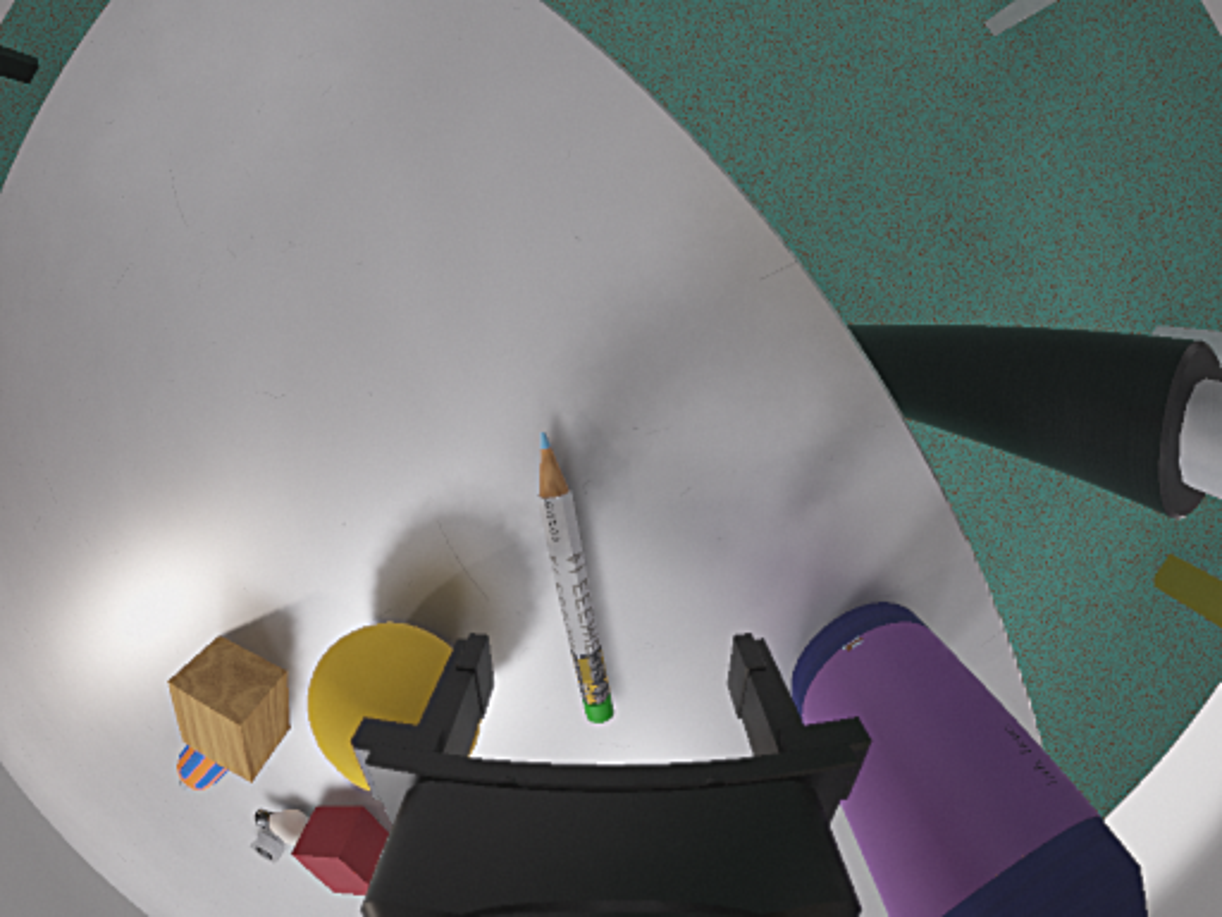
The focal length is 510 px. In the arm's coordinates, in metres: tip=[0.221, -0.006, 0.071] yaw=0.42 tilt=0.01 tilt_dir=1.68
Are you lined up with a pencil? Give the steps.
Pencil: at (574, 586)
Spot straight below the gripper: (610, 595)
Offset right in the image ≈ -0.011 m
Offset up in the image ≈ 0.008 m
Image right, in the arm's axes = (cos(yaw), sin(yaw)) = (cos(0.42), sin(0.42)) = (0.913, 0.408)
Image up, in the arm's axes = (-sin(yaw), cos(yaw)) = (-0.408, 0.913)
Move = offset right × image right + offset up × image up = -0.011 × (0.913, 0.408) + 0.008 × (-0.408, 0.913) = (-0.013, 0.003) m
New position = tip + move = (0.221, -0.006) + (-0.013, 0.003) = (0.208, -0.003) m
Length of the move = √((-0.013)² + 0.003²) = 0.013 m
Lined up (within 0.02 m)? 0.013 < 0.02, so yes
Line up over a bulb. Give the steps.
Bulb: at (282, 822)
Spot straight below the gripper: (610, 595)
Offset right in the image ≈ -0.170 m
Offset up in the image ≈ -0.145 m
Image right, in the arm's axes = (cos(yaw), sin(yaw)) = (cos(0.42), sin(0.42)) = (0.913, 0.408)
Image up, in the arm's axes = (-sin(yaw), cos(yaw)) = (-0.408, 0.913)
Move = offset right × image right + offset up × image up = -0.170 × (0.913, 0.408) + (-0.145) × (-0.408, 0.913) = (-0.096, -0.202) m
New position = tip + move = (0.221, -0.006) + (-0.096, -0.202) = (0.125, -0.208) m
Length of the move = √((-0.096)² + (-0.202)²) = 0.224 m
Lined up already (within 0.02 m)? 0.224 ≥ 0.02, so no
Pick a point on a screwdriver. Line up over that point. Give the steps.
Screwdriver: at (196, 770)
Spot straight below the gripper: (610, 595)
Offset right in the image ≈ -0.207 m
Offset up in the image ≈ -0.110 m
Image right, in the arm's axes = (cos(yaw), sin(yaw)) = (cos(0.42), sin(0.42)) = (0.913, 0.408)
Image up, in the arm's axes = (-sin(yaw), cos(yaw)) = (-0.408, 0.913)
Move = offset right × image right + offset up × image up = -0.207 × (0.913, 0.408) + (-0.110) × (-0.408, 0.913) = (-0.144, -0.185) m
New position = tip + move = (0.221, -0.006) + (-0.144, -0.185) = (0.077, -0.191) m
Length of the move = √((-0.144)² + (-0.185)²) = 0.234 m
Lined up already (within 0.02 m)? 0.234 ≥ 0.02, so no
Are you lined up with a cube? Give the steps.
Cube: at (342, 848)
Spot straight below the gripper: (610, 595)
Offset right in the image ≈ -0.121 m
Offset up in the image ≈ -0.129 m
Image right, in the arm's axes = (cos(yaw), sin(yaw)) = (cos(0.42), sin(0.42)) = (0.913, 0.408)
Image up, in the arm's axes = (-sin(yaw), cos(yaw)) = (-0.408, 0.913)
Move = offset right × image right + offset up × image up = -0.121 × (0.913, 0.408) + (-0.129) × (-0.408, 0.913) = (-0.058, -0.167) m
New position = tip + move = (0.221, -0.006) + (-0.058, -0.167) = (0.163, -0.173) m
Length of the move = √((-0.058)² + (-0.167)²) = 0.177 m
Lined up (within 0.02 m)? 0.177 ≥ 0.02, so no
